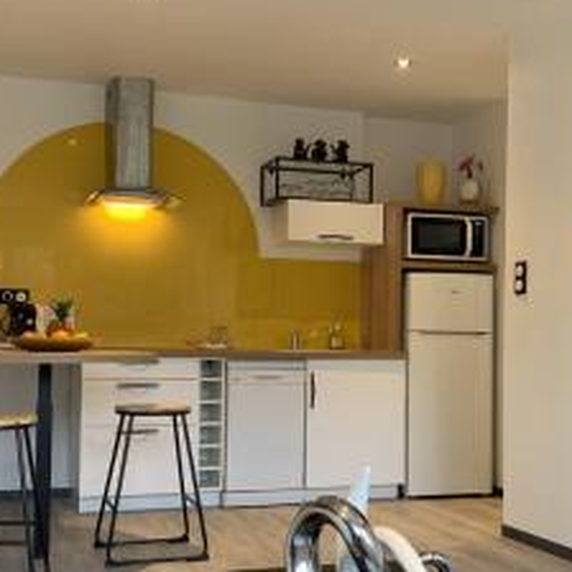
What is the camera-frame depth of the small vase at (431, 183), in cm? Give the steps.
Edges: (431, 160), (431, 205)
Actual size across the line of sight ≈ 30.6 cm
Size in the image = 205 - 160 = 45 px
Focal length ≈ 960 px
Depth = focal length * actual size / size in the image = 960 * 30.6 / 45 = 652.8 cm
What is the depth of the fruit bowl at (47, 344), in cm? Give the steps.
Edges: (12, 342), (93, 343)
Actual size across the line of sight ≈ 32.7 cm
Size in the image = sqrt((93 - 12)^2 + (343 - 342)^2) = 81 px
Depth = focal length * actual size / size in the image = 960 * 32.7 / 81 = 387.6 cm
